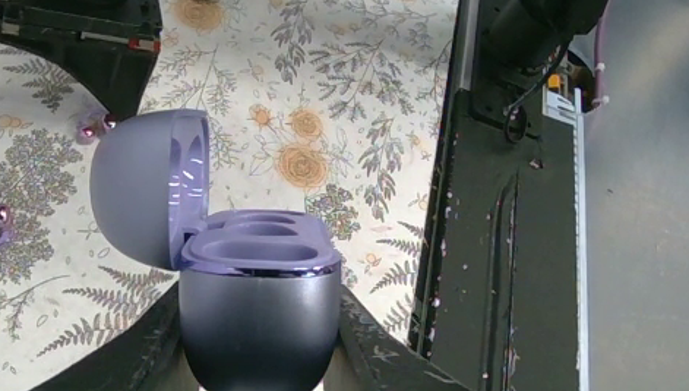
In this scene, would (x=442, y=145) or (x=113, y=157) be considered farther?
(x=442, y=145)

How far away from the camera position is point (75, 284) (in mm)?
388

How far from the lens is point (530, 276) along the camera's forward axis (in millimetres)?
519

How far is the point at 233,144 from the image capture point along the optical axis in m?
0.487

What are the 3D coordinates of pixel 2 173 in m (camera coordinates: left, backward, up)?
(0.235, -0.407, 0.015)

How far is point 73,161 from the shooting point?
43.0 cm

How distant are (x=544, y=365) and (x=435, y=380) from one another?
1.399 feet

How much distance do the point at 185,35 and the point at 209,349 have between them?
47.0cm

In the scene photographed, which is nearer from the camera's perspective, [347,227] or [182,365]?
[182,365]

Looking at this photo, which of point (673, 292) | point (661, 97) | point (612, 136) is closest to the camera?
point (673, 292)

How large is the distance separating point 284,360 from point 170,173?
34 mm

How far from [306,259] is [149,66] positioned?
0.344 m

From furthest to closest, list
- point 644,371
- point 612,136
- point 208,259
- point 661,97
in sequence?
1. point 661,97
2. point 612,136
3. point 644,371
4. point 208,259

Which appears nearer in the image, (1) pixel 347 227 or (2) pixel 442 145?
(1) pixel 347 227

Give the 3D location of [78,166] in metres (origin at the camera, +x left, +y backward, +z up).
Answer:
(0.190, -0.430, 0.021)

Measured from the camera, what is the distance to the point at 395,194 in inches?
20.40

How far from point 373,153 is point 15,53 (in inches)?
11.56

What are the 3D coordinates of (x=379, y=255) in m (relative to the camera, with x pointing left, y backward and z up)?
(-0.025, -0.483, -0.046)

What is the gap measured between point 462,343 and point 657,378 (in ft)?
0.547

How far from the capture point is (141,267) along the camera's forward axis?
0.410 meters

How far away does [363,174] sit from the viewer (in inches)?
20.32

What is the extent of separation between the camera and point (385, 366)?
9.2 cm

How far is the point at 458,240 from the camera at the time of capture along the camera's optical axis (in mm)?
514
